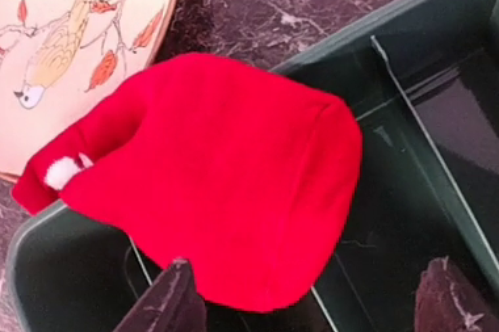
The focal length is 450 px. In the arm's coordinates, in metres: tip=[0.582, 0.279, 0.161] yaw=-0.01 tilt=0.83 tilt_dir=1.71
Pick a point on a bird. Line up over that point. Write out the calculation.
Bird: pixel (65, 29)
Where the gripper would land: (358, 248)
Gap right in the picture ~ -0.184 m
Gap up in the picture ~ 0.130 m
Picture right, in the arm's axes = (cos(yaw), sin(yaw)) = (cos(-0.01), sin(-0.01)) = (1.000, -0.010)
Picture up, in the arm's axes = (-sin(yaw), cos(yaw)) = (0.010, 1.000)
Move = gap right * picture right + gap up * picture up = -0.184 * (1.000, -0.010) + 0.130 * (0.010, 1.000) = (-0.183, 0.132) m
New position = tip + move = (0.582, 0.279) + (-0.183, 0.132) = (0.399, 0.411) m
Distance to move = sqrt((-0.183)**2 + 0.132**2) = 0.226 m
Lined up already (within 0.02 m)? 0.226 >= 0.02, so no
